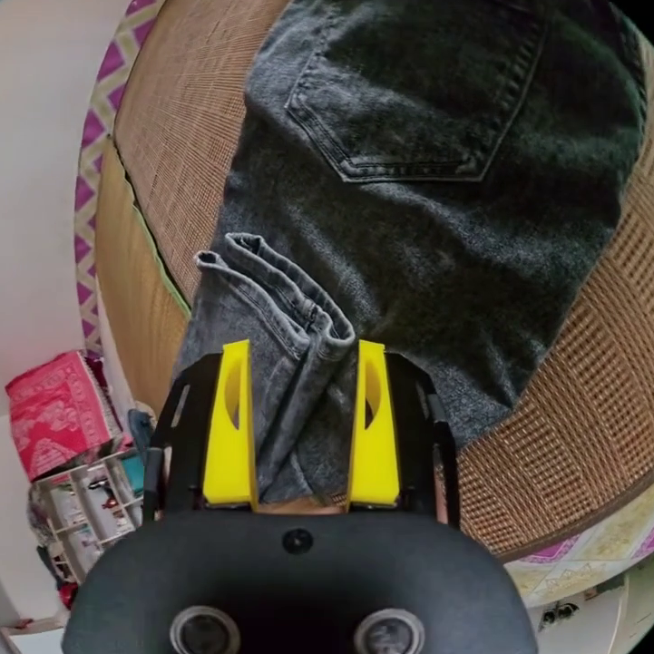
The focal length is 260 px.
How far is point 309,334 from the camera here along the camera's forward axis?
198mm

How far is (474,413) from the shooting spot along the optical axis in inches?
5.10

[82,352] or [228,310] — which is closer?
[228,310]

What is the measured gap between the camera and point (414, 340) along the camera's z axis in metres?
0.154

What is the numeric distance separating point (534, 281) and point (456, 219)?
0.049 m

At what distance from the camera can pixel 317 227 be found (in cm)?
18.0

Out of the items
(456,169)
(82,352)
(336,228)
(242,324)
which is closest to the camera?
(456,169)

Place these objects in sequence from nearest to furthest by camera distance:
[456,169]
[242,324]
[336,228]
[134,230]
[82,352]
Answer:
[456,169] → [336,228] → [242,324] → [134,230] → [82,352]

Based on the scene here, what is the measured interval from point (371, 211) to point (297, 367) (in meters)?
0.125

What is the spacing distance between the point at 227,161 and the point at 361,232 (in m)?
0.208

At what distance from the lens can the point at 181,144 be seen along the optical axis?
1.083ft

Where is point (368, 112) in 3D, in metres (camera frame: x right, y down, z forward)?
(0.027, -0.127, 0.122)

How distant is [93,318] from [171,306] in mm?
1894

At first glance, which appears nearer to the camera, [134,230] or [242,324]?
[242,324]

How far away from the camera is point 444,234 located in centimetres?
12.4

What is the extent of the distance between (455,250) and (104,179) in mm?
1477

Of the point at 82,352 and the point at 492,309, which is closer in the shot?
the point at 492,309

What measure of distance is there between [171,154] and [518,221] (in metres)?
0.522

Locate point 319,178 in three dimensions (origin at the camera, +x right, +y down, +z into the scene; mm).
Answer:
(-4, -103, 163)

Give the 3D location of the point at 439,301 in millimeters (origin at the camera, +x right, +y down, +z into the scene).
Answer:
(63, -15, 138)

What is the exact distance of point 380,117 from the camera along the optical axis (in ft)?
0.395

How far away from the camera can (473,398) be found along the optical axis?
0.131 m

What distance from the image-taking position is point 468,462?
0.488ft
